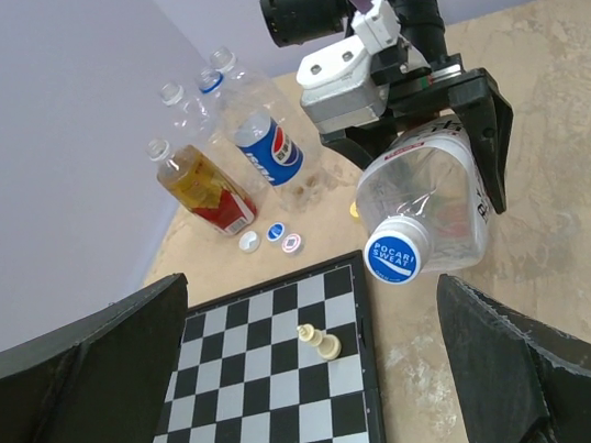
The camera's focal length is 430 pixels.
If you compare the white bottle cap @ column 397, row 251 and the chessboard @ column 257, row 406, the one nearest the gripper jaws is the white bottle cap.
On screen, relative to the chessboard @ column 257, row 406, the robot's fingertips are higher.
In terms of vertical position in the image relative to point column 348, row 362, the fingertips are further up.
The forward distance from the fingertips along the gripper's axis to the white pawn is 11.0 centimetres.
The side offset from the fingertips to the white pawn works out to 0.4 centimetres right.
